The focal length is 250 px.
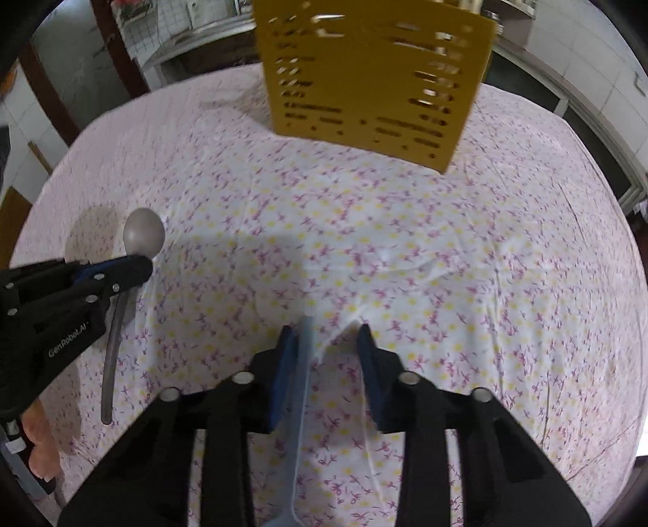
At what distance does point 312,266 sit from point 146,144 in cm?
25.3

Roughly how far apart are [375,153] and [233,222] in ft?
0.400

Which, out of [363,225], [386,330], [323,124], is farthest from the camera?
[323,124]

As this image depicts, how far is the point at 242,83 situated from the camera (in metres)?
0.250

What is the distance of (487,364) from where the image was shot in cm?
11.6

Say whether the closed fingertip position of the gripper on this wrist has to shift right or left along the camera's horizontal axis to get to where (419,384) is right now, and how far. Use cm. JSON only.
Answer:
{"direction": "right", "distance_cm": 3.1}

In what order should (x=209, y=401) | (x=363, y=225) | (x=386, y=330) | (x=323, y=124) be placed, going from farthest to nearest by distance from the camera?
(x=323, y=124) → (x=363, y=225) → (x=386, y=330) → (x=209, y=401)

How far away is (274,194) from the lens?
0.547 feet

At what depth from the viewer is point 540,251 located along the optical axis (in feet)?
0.468

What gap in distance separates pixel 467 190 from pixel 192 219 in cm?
20.9

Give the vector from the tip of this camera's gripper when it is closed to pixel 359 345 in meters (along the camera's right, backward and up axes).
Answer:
(0.016, 0.014, -0.002)

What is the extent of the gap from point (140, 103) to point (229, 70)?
0.582ft

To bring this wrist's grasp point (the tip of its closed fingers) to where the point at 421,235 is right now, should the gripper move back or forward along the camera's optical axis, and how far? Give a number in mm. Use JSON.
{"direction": "forward", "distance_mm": 22}

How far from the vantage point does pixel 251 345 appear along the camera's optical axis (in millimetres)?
127

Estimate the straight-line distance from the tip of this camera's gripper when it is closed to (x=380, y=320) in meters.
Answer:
0.030

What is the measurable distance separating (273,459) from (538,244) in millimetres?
236

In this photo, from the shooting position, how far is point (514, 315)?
12.6 cm

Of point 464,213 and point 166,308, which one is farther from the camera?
point 464,213

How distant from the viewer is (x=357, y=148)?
0.187 m

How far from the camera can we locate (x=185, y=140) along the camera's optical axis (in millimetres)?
203

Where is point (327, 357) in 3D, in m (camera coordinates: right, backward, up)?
(0.001, -0.124, -0.047)

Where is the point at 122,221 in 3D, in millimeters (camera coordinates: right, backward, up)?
(-181, -165, 40)

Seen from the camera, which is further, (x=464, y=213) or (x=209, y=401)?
(x=464, y=213)

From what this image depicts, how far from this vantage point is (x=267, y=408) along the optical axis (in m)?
0.068

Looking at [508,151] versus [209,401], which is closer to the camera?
[209,401]

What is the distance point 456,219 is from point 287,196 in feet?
0.391

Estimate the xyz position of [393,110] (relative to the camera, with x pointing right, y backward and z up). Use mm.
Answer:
(48, -145, 109)
